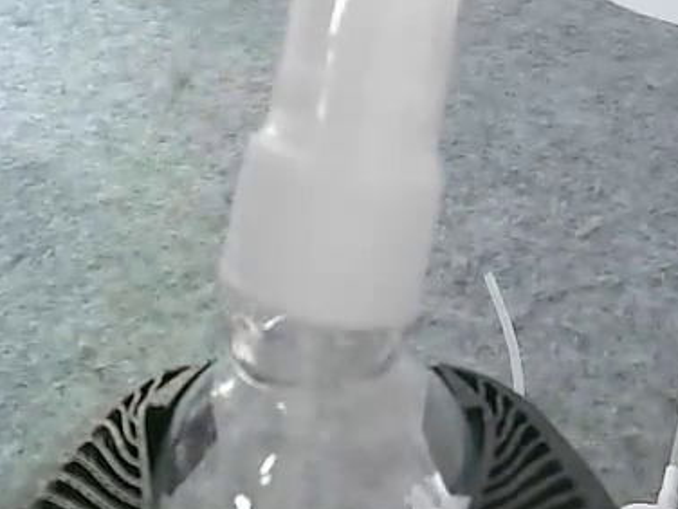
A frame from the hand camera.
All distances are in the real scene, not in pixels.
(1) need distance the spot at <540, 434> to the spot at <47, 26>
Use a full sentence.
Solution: The 3D distance between the spot at <540, 434> and the spot at <47, 26> comes to 53.7 cm.
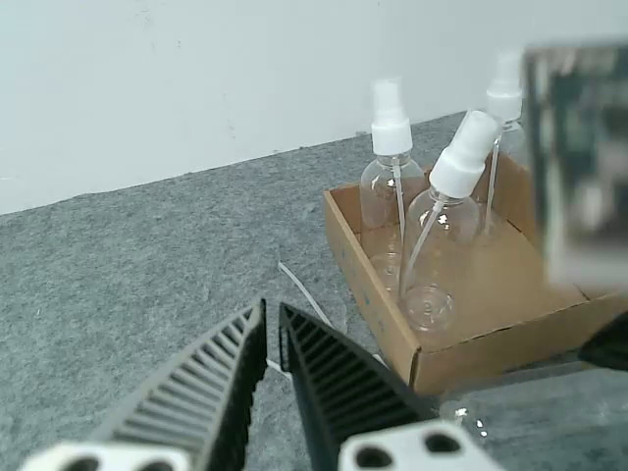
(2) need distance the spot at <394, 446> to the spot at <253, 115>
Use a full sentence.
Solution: The 3D distance between the spot at <394, 446> and the spot at <253, 115> comes to 39.2 cm.
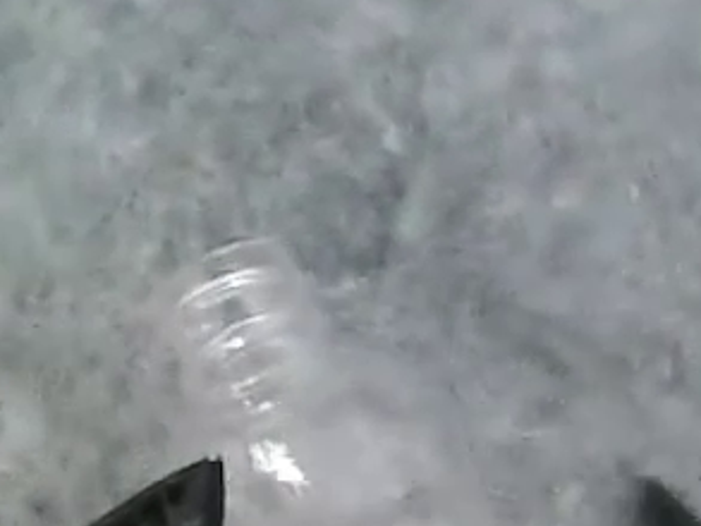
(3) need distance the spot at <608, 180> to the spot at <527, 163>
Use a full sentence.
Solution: The 3D distance between the spot at <608, 180> and the spot at <527, 163> comes to 1.2 cm.
